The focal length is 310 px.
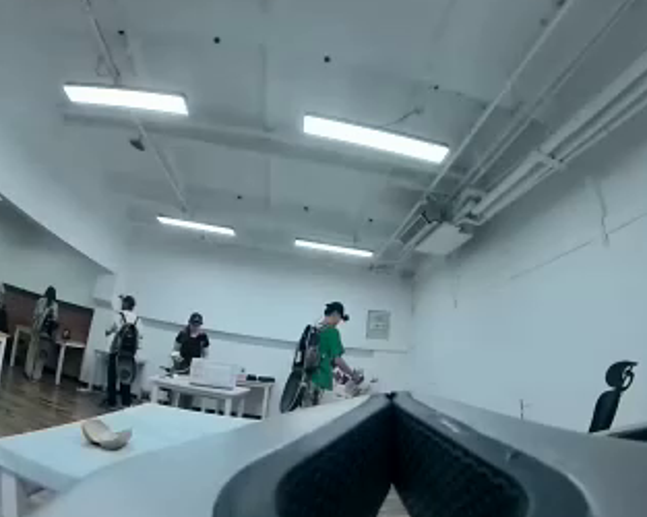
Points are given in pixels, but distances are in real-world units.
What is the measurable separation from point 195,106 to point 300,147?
131.4 centimetres

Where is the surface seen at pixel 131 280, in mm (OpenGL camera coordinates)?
(-3601, -419, -5582)

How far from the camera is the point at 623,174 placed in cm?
171.6

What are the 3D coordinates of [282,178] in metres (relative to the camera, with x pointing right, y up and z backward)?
(-0.591, 1.101, -4.305)

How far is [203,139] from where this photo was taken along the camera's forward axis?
348.6cm

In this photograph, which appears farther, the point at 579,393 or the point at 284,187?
the point at 284,187

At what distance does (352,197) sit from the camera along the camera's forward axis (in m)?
4.484

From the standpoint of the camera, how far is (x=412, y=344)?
5742mm

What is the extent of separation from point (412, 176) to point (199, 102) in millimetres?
2653

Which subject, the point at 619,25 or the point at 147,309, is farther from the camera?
the point at 147,309

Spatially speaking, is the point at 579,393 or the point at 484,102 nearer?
the point at 579,393

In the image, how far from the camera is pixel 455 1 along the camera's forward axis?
1.862 m

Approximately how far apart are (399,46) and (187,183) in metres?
3.708

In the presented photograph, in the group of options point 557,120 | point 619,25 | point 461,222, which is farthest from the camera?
point 461,222

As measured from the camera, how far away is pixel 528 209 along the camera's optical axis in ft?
9.568

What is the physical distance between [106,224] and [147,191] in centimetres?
98.2

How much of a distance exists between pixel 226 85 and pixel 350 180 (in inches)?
76.36

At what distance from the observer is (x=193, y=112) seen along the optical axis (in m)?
3.427

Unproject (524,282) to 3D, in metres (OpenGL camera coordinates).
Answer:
(2.087, -0.271, -2.845)

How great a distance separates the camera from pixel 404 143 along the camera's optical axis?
2315mm

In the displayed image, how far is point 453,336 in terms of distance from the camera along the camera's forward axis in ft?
13.694

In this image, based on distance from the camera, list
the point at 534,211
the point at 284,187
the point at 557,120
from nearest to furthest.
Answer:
the point at 557,120 → the point at 534,211 → the point at 284,187

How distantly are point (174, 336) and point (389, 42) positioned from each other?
217.50 inches
